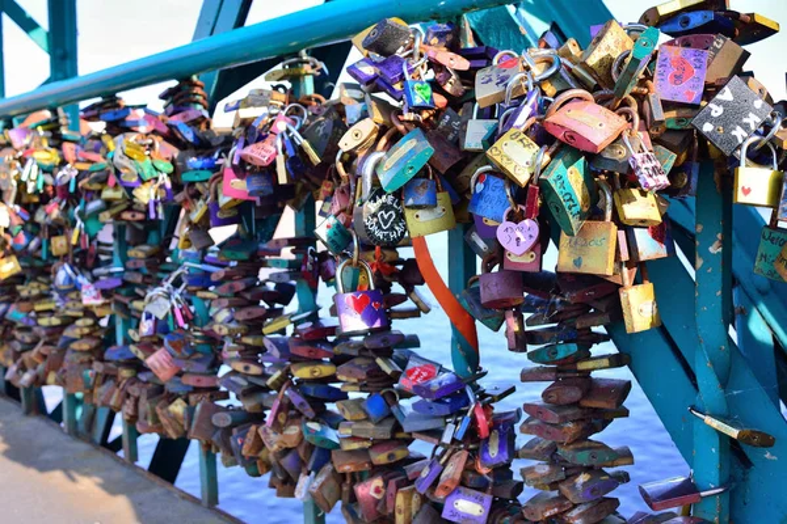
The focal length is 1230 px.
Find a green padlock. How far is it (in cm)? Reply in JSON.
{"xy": [568, 189], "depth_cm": 108.8}
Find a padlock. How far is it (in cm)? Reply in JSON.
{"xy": [592, 244], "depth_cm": 111.3}
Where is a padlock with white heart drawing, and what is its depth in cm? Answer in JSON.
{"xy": [360, 305], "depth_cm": 132.6}
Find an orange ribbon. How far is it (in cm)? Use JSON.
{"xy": [445, 294], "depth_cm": 134.2}
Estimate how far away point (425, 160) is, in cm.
122.6
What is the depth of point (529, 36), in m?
1.351
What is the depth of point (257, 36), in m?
1.535
